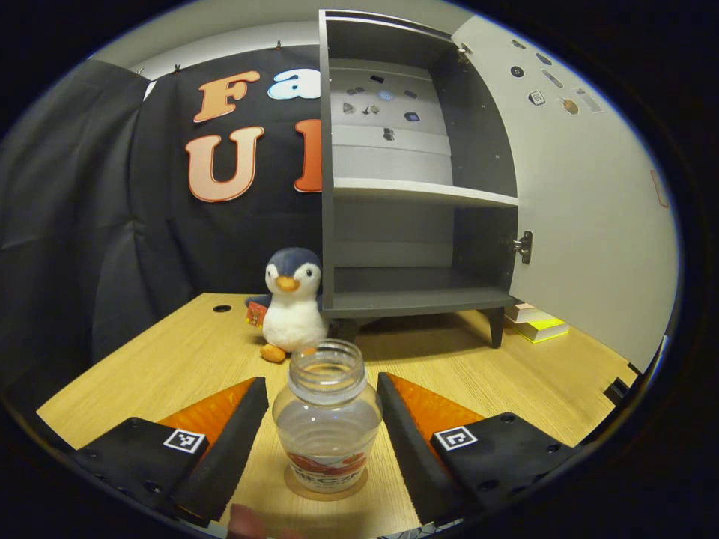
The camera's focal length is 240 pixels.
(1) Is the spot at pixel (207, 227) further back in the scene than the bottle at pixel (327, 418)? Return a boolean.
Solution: true
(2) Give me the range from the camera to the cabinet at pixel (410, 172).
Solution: 60.7 centimetres
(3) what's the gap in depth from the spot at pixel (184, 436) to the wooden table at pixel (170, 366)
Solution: 25.8 centimetres
